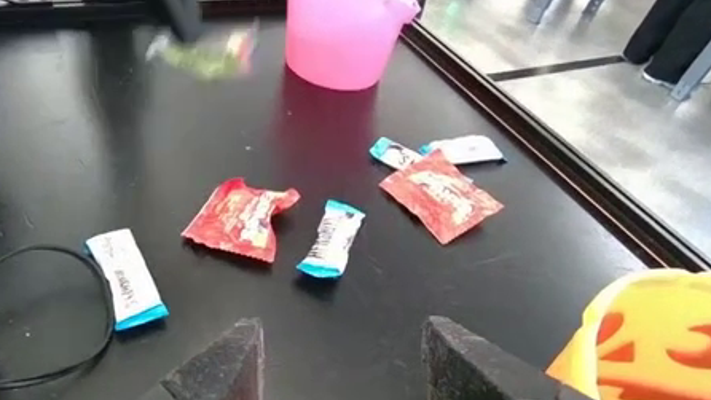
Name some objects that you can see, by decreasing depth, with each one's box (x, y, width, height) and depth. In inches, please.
blue and white candy packet: [419, 135, 85, 31], 20.6 in
blue and white candy packet: [370, 137, 54, 34], 19.7 in
red candy packet: [379, 153, 123, 91], 17.9 in
red candy packet: [182, 178, 118, 85], 15.7 in
blue and white candy packet: [297, 199, 68, 80], 15.1 in
blue and white candy packet: [86, 229, 83, 101], 13.2 in

